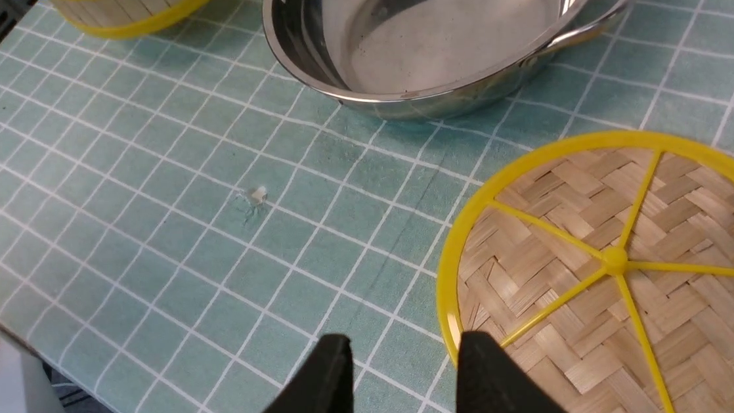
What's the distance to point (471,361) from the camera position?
About 102 mm.
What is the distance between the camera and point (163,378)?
About 450 mm.
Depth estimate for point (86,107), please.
About 652 mm.
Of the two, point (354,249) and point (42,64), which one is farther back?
Point (42,64).
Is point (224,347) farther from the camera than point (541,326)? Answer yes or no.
Yes.
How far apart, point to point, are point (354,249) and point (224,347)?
About 121 mm.
